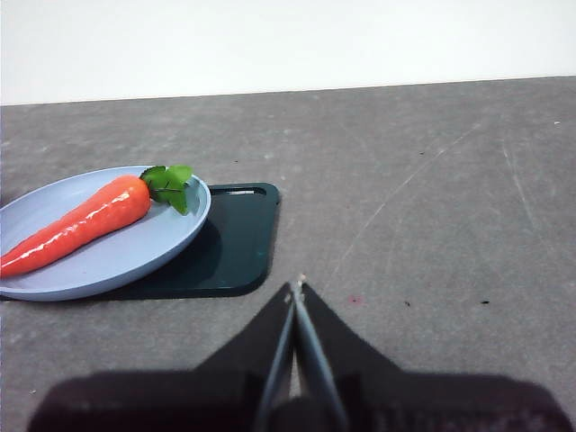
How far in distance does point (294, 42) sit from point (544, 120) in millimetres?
399

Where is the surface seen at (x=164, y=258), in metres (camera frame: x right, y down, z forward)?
(-0.098, 0.033, 0.305)

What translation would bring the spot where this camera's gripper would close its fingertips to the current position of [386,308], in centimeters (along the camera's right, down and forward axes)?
(6.3, 3.5, 16.0)

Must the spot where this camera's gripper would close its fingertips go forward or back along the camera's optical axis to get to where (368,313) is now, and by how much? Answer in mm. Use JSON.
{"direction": "forward", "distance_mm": 156}

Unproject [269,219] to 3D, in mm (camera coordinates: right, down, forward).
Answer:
(-24, 4, 373)

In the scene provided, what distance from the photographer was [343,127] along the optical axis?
572mm

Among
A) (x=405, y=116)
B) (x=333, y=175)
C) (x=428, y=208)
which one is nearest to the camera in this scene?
(x=428, y=208)

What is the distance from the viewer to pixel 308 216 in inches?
15.23

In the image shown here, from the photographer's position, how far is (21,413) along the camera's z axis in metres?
0.234

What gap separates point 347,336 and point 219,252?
0.259m

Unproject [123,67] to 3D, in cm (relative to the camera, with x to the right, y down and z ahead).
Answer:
(-30.6, -26.2, 72.7)

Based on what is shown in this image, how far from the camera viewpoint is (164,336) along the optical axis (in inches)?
10.88

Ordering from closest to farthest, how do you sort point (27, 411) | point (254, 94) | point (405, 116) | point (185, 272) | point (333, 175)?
point (27, 411) → point (185, 272) → point (333, 175) → point (405, 116) → point (254, 94)

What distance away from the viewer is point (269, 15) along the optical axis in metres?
0.670

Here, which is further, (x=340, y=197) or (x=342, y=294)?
(x=340, y=197)

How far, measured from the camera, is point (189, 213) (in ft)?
1.266

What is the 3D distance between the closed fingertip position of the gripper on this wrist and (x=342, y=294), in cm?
17.9

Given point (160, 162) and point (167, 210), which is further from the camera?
point (160, 162)

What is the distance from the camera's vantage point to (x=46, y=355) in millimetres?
269

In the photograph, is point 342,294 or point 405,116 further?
point 405,116

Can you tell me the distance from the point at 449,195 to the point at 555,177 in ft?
0.376

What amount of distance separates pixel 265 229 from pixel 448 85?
1.639ft

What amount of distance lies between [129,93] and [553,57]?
741mm

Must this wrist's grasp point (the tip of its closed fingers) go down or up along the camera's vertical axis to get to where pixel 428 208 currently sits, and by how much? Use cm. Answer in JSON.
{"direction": "up", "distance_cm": 3.6}

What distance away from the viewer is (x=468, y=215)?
14.50 inches

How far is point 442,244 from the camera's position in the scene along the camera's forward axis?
0.336m

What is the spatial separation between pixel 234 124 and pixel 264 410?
0.571 metres
